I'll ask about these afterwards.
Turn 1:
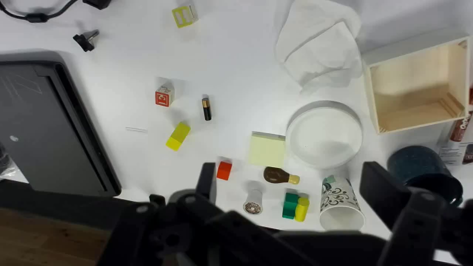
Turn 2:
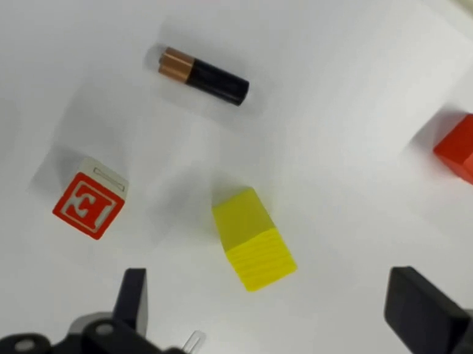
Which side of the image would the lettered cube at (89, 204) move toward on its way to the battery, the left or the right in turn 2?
right
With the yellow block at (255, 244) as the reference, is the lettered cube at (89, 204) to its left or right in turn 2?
left
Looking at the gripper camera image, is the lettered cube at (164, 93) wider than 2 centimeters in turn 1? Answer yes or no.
yes
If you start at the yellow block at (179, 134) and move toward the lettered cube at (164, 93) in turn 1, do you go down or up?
up
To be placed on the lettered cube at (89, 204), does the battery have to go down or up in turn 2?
down
